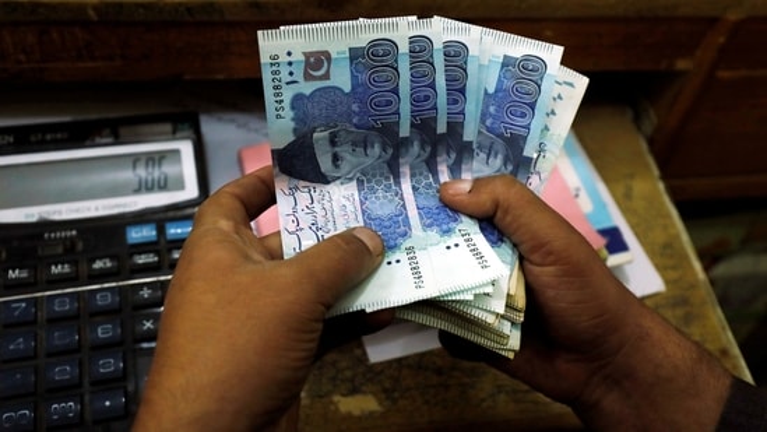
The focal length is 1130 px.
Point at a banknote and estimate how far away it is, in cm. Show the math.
Location: (356, 157)
Edge pixels: (298, 28), (418, 299)
Size in pixels = √((418 - 298)² + (299 - 28)²) = 296 px
True size ≈ 15.8 cm
Depth = focal length · true size / size in pixels = 1130 · 15.8 / 296 = 60.3 cm
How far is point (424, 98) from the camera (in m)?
0.61
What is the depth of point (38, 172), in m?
0.69
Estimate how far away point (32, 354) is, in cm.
62.7
